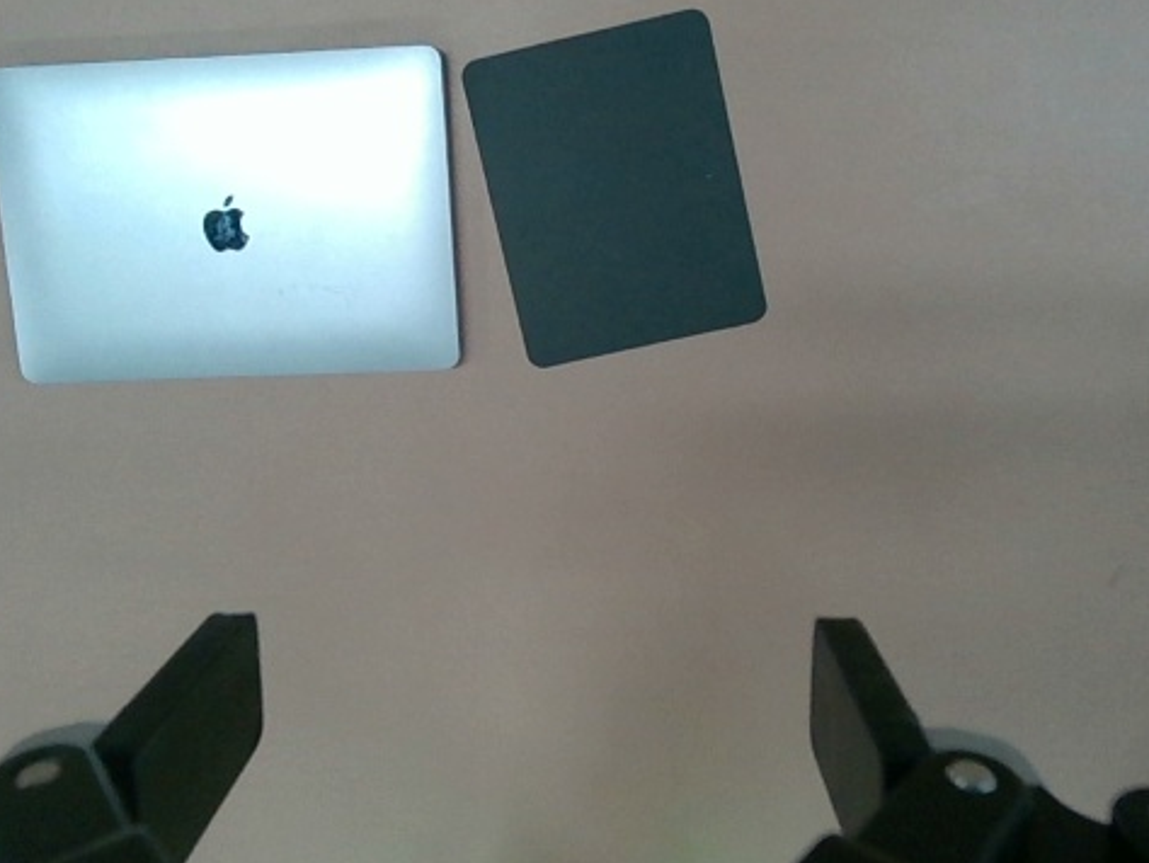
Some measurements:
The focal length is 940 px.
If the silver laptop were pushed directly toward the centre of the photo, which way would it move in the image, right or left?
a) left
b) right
b

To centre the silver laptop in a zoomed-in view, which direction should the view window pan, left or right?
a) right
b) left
b

